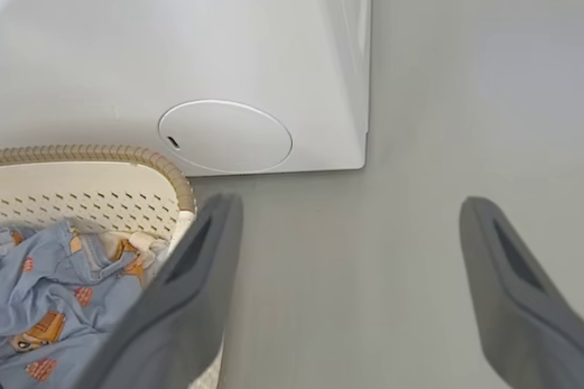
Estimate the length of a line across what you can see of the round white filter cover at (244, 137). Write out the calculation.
Physical size ≈ 10.2 cm
Edge pixels: (163, 137), (290, 137)
Size in the image = 290 - 163 = 127 px
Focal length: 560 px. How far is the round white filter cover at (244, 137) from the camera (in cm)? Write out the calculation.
Depth = focal length * physical size / size in the image = 560 * 10.2 / 127 = 45.0 cm
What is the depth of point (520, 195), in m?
0.447
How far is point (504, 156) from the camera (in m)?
0.470
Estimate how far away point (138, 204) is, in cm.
41.9
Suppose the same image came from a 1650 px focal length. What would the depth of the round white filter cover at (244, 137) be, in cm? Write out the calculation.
Depth = focal length * physical size / size in the image = 1650 * 10.2 / 127 = 132.5 cm
